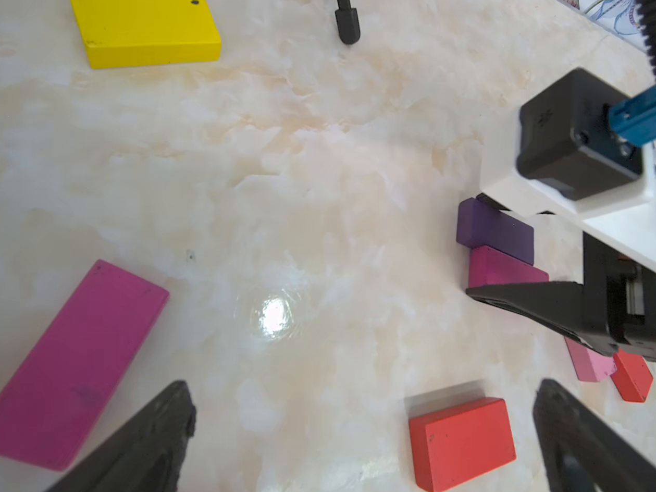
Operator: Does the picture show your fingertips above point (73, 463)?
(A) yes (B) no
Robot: A
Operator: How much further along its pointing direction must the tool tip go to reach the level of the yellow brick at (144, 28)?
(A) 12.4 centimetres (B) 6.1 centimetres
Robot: A
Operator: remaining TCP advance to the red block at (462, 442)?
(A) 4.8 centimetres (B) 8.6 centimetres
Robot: A
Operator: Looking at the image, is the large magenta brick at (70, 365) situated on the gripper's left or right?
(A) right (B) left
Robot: B
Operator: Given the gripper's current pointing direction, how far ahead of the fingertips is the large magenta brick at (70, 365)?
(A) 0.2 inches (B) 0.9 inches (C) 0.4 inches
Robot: B
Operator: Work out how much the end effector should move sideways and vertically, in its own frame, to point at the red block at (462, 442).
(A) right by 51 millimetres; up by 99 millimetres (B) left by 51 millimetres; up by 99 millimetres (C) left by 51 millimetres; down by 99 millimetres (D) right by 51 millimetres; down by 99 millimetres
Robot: D
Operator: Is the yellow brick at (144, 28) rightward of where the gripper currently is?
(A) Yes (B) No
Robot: B
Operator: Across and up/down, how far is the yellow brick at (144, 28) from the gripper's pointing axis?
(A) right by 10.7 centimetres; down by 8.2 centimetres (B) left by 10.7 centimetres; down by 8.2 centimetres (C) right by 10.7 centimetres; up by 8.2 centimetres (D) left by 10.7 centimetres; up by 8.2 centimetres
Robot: D
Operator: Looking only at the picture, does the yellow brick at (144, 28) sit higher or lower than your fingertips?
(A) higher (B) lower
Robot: A
